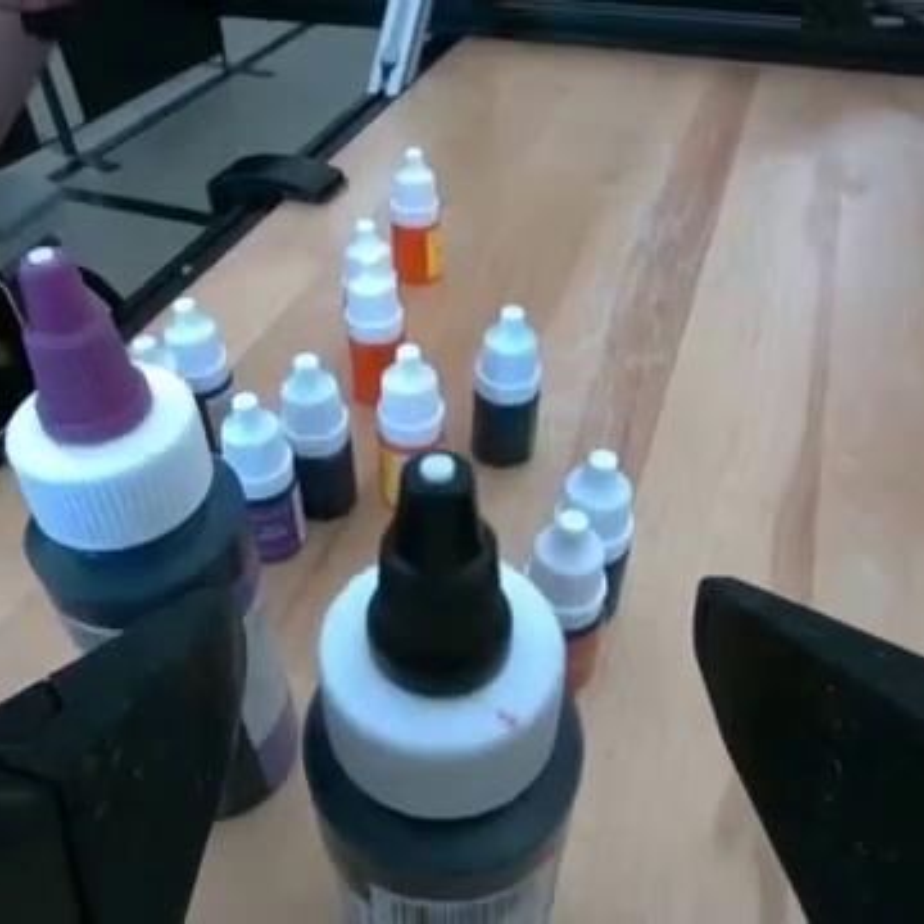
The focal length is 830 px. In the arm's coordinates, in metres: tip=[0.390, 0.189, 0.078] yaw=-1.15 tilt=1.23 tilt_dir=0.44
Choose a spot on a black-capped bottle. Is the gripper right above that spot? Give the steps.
Black-capped bottle: at (437, 694)
Where the gripper would land: (475, 875)
Offset right in the picture: about -0.005 m
Offset up in the picture: about -0.018 m (measured in the arm's xy plane; from this camera angle, the point appears above the landing spot)
Picture right, in the arm's axes = (cos(yaw), sin(yaw)) = (cos(-1.15), sin(-1.15)) = (0.408, -0.913)
Picture up, in the arm's axes = (-sin(yaw), cos(yaw)) = (0.913, 0.408)
Move = offset right * picture right + offset up * picture up = -0.005 * (0.408, -0.913) + (-0.018) * (0.913, 0.408) = (-0.018, -0.003) m
New position = tip + move = (0.390, 0.189) + (-0.018, -0.003) = (0.372, 0.186) m
Length of the move = sqrt((-0.018)^2 + (-0.003)^2) = 0.018 m
Lined up (within 0.02 m)? 0.018 < 0.02, so yes
